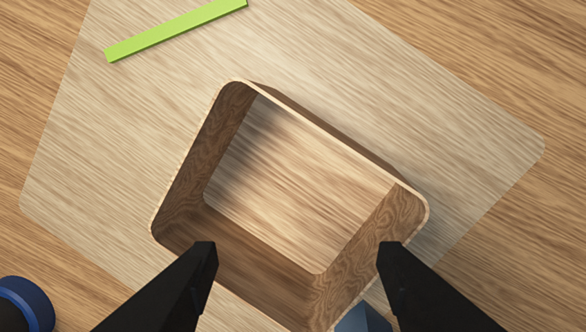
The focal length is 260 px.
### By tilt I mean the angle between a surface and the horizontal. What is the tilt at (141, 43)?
1 degree

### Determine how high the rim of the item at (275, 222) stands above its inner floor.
7.4 cm

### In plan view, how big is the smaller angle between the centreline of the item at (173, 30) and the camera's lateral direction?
17 degrees

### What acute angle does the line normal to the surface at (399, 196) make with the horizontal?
0 degrees

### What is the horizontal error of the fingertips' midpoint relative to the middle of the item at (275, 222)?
2.2 cm

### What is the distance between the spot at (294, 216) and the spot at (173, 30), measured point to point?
18.9 cm

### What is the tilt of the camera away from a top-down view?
15 degrees

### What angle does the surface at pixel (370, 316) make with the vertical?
0 degrees

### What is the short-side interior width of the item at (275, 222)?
12.3 cm

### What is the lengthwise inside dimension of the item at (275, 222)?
13.7 cm

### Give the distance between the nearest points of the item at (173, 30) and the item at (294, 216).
6.3 cm

